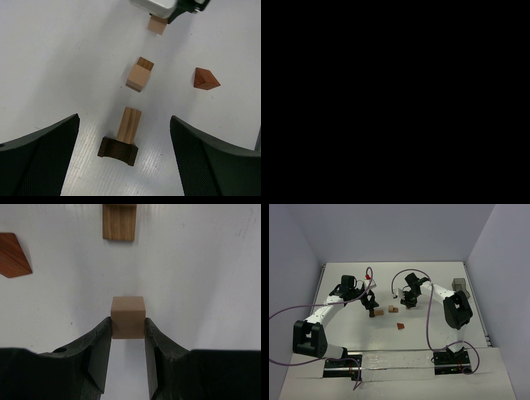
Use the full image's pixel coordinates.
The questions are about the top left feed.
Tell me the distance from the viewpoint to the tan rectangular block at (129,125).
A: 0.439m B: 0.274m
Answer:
B: 0.274m
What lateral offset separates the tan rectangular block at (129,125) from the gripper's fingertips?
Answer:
Right by 0.004m
